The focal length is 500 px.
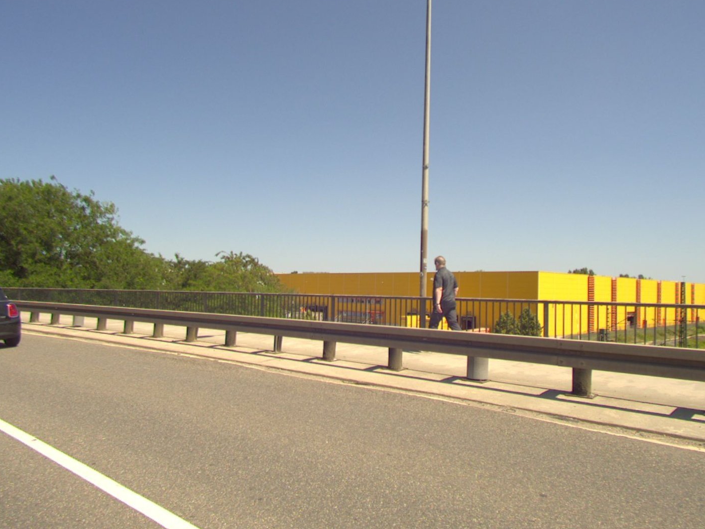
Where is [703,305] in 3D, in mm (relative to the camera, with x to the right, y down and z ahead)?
(5097, 575, 7366)

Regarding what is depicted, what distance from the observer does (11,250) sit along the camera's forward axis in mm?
32075

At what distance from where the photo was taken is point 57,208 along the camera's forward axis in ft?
104

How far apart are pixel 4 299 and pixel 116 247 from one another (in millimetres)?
26609

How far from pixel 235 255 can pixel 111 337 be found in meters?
39.3

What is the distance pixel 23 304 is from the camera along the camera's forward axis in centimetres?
1002

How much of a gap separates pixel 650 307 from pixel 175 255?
43.5 metres

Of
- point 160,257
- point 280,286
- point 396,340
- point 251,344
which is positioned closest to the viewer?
point 396,340

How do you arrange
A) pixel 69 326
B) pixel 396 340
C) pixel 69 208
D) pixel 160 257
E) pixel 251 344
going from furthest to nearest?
pixel 160 257, pixel 69 208, pixel 69 326, pixel 251 344, pixel 396 340

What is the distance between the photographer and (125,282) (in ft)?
114

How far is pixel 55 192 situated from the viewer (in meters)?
32.1

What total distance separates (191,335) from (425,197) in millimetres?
6420

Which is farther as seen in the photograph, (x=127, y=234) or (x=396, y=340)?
(x=127, y=234)

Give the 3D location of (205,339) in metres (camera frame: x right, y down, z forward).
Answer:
(-3.33, 1.66, 11.29)

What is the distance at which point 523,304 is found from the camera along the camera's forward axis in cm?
898

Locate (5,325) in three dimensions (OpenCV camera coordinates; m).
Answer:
(-6.78, 1.16, 9.66)

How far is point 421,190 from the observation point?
10.7 meters

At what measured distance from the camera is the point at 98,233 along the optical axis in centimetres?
3281

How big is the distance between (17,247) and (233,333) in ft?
87.4

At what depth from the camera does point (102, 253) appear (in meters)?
32.0

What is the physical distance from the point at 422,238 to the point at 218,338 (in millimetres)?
5186

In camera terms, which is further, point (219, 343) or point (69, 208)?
point (69, 208)

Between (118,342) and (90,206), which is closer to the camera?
(118,342)
